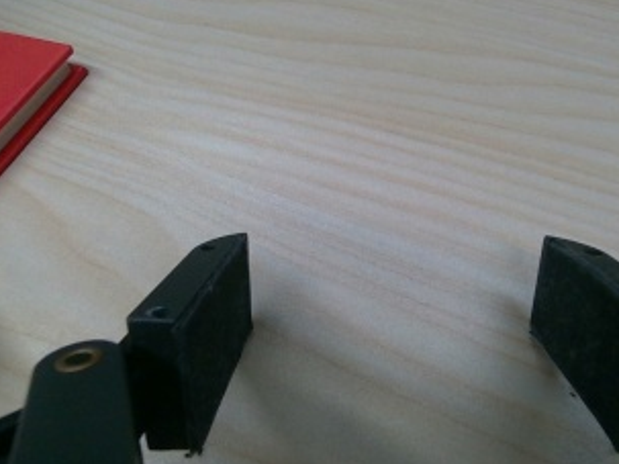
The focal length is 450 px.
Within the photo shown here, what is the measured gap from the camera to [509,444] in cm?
8.9

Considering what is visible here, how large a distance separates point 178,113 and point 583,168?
12.4cm

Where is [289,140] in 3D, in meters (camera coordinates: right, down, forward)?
(-0.006, -0.028, 0.135)

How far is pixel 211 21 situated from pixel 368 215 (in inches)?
4.02

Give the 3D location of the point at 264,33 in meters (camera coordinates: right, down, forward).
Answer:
(-0.016, -0.072, 0.162)

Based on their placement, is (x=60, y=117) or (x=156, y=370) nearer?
(x=156, y=370)

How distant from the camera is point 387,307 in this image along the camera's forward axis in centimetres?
10.6

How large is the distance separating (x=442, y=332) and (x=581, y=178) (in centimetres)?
6.3

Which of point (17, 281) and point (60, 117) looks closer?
point (17, 281)

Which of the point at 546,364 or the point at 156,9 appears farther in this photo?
the point at 156,9

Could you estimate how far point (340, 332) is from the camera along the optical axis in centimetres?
10.4

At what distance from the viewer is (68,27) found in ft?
0.558

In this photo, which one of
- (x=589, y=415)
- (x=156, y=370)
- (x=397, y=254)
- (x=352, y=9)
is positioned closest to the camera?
(x=156, y=370)

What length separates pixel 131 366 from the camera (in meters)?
0.065

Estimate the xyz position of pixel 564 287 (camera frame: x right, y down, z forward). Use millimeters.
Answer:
(46, 10, 76)

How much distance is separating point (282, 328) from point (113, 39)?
0.126m

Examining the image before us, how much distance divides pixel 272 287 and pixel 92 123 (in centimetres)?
8.2

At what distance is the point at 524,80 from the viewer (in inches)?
5.56

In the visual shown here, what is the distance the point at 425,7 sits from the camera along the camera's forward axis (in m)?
0.164

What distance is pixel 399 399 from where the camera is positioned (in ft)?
0.313

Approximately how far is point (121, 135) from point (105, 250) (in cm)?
4.0

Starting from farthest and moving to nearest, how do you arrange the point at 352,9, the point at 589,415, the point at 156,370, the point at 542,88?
1. the point at 352,9
2. the point at 542,88
3. the point at 589,415
4. the point at 156,370

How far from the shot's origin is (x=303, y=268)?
11.3 cm
